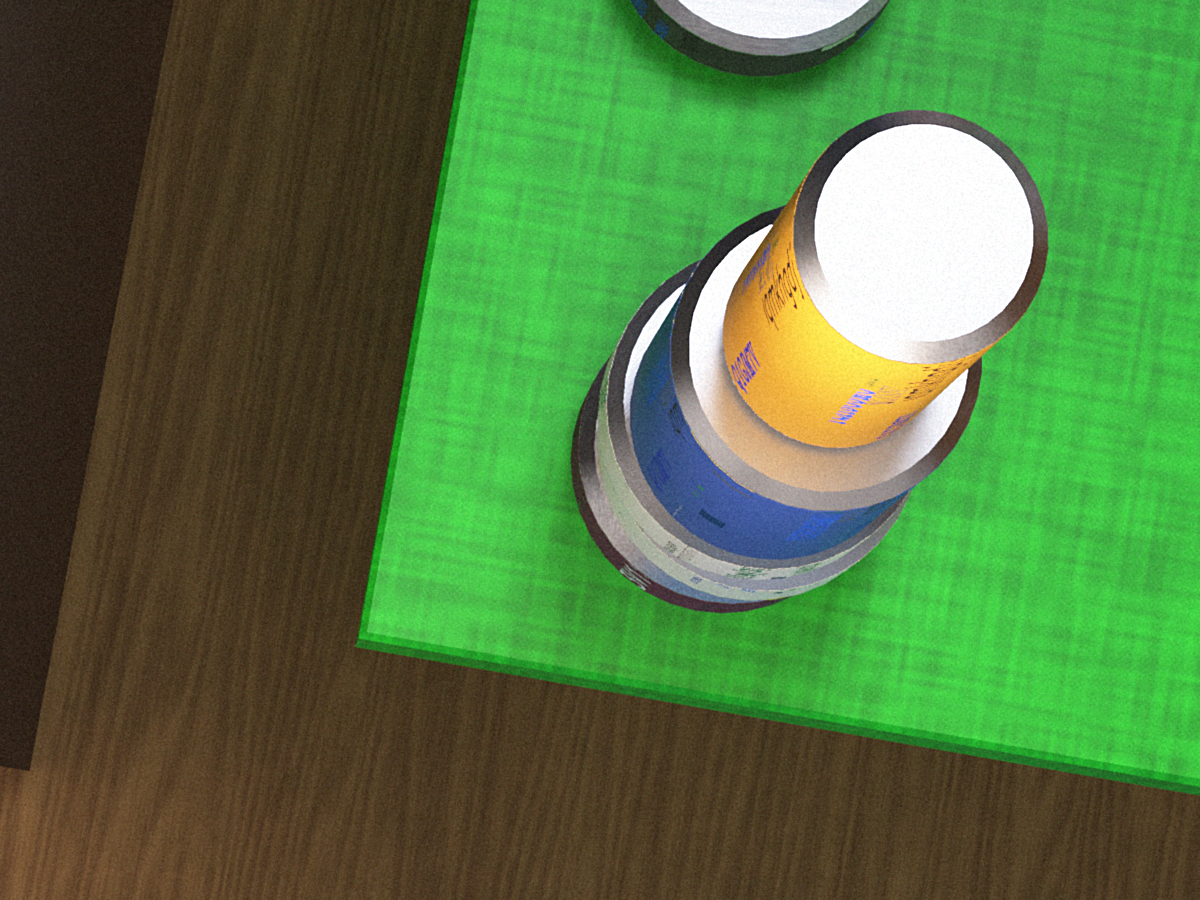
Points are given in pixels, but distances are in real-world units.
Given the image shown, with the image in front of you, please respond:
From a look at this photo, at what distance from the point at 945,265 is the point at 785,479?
138 mm

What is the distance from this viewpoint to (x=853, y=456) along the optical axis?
103.0cm

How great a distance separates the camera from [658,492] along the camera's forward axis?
3.682 ft

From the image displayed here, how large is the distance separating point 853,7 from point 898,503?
0.162 meters

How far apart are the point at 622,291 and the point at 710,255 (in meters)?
0.214

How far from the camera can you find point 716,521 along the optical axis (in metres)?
1.094

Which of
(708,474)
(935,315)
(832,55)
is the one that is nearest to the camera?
(935,315)

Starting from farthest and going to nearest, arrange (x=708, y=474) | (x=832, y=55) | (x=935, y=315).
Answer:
(x=832, y=55)
(x=708, y=474)
(x=935, y=315)

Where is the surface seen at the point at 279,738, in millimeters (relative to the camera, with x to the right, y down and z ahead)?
(-143, 129, 1968)

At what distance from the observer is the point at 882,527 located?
3.863 ft

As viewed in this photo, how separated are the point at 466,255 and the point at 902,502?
15.3 centimetres

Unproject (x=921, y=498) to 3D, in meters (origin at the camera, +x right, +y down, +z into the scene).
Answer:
(0.091, 0.014, 1.249)

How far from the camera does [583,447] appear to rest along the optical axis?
1210 mm

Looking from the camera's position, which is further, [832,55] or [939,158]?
[832,55]

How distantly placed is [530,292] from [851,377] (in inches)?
12.79

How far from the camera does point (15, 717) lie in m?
1.775

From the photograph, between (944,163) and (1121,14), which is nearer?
(944,163)

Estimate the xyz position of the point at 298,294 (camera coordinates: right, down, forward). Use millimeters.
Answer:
(-136, -70, 1996)

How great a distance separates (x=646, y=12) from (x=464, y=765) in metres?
0.777

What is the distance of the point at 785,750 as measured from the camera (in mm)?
1987

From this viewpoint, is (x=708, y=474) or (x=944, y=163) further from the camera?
(x=708, y=474)

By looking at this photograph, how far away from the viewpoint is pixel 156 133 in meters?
2.000

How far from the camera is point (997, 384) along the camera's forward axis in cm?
125.5
